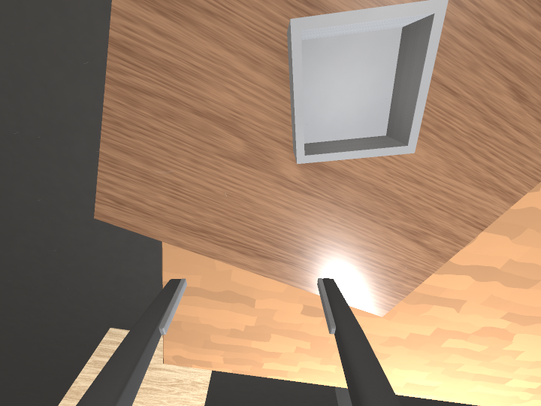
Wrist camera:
1. What distance is the spot at [396, 322] from the camera at, in inches? Format: JSON
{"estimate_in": 15.9}
2. need distance the spot at [387, 337] to the tray @ [361, 80]
Give it in inches. Format: JSON
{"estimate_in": 18.2}
3. what is distance of the spot at [406, 383] to the camera
Give it in inches. Format: JSON
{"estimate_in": 20.3}
4. Which sits closer to the camera, the tray @ [361, 80] or the spot at [298, 374], in this frame? Format: JSON
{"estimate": "tray @ [361, 80]"}
5. What's the depth to the spot at [249, 275], in inches? Format: JSON
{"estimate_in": 13.8}
6. Is it the spot at [367, 185] or the spot at [387, 337] that's closer to the camera? Format: JSON
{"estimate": "spot at [367, 185]"}
7. Distance of the spot at [87, 304] from the lens, in inches? Format: JSON
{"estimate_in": 58.9}
8. How much is the distance from the spot at [298, 374] to the spot at [249, 275], in inches? Format: JSON
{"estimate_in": 13.2}
